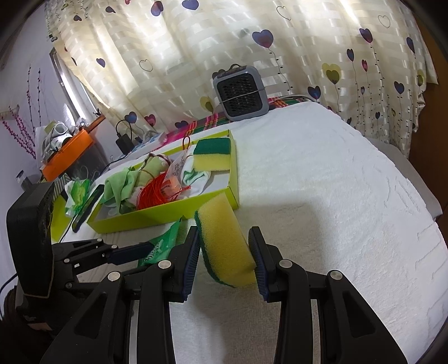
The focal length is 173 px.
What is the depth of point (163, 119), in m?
0.55
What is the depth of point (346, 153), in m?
0.19
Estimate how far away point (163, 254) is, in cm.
16.6
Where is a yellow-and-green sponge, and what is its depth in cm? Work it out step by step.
Pixel: (224, 241)
Edge pixels: (202, 253), (244, 236)
Size in the image = √((244 − 202)² + (253 − 236)²) = 45 px
Real size ≈ 2.7 cm
Distance = focal length × real size / size in the image = 173 × 2.7 / 45 = 10.4 cm
